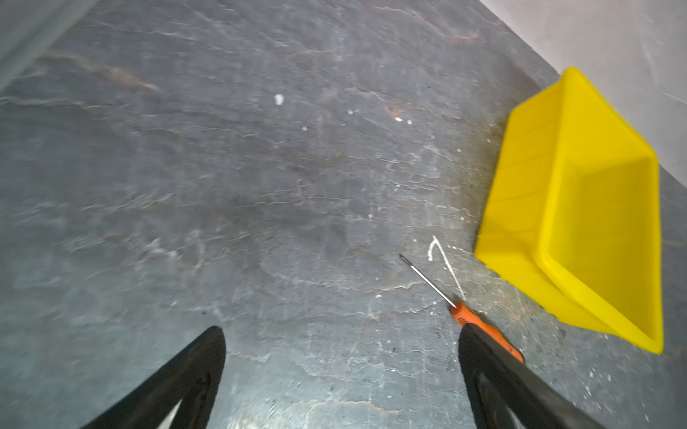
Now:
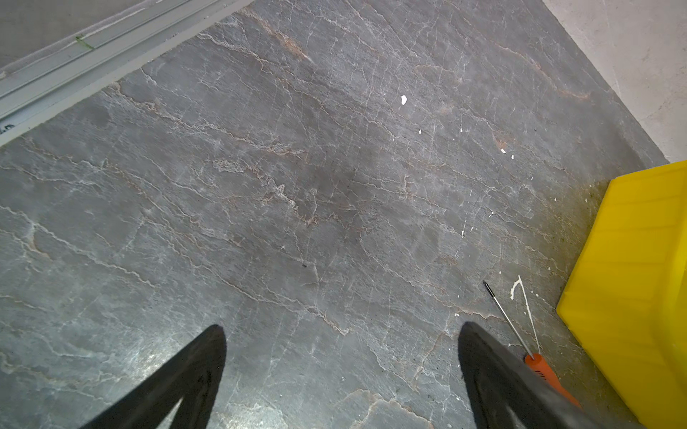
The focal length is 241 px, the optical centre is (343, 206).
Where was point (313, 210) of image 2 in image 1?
[200, 253]
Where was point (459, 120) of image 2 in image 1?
[346, 102]
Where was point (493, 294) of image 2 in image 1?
[410, 263]
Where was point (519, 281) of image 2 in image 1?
[434, 241]
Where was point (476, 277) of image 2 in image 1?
[391, 254]
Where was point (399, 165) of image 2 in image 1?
[288, 171]
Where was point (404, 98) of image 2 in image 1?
[279, 97]
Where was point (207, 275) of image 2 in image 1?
[90, 366]
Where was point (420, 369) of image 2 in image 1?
[351, 360]
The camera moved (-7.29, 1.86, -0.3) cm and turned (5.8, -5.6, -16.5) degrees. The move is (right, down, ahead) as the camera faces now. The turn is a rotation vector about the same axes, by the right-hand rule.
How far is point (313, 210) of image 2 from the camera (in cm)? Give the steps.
Same point in image 1: (200, 253)
Lens distortion: small
Without the rotation = (200, 253) rotated by (-5.8, 5.6, 16.5) degrees = (218, 237)
Shift in x = 218 - 313 = -95 px
Pixels from centre = 218 - 343 = -125 px
Depth = (focal length × move right - pixels from centre × move ahead) / shift = (241 × (-7.29) - (-125) × (-0.3)) / (-95) = (-1756.89 - 37.5) / (-95) = -1794.39 / (-95) = 18.9 cm
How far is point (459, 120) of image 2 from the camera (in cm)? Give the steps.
Same point in image 1: (346, 102)
Lens distortion: small, but non-square pixels can throw off triangulation
Depth by eye ≈ 25.8 cm
